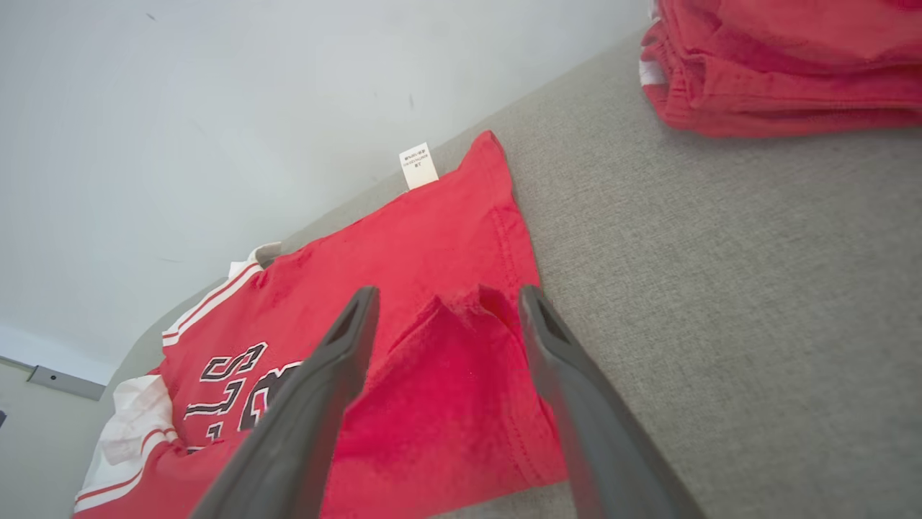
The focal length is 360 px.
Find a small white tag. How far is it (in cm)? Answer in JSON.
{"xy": [418, 164], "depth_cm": 27.7}
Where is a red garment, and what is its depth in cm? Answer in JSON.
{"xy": [789, 67], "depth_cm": 12.8}
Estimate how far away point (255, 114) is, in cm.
44.5
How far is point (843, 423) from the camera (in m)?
0.098
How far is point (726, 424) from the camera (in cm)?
11.2
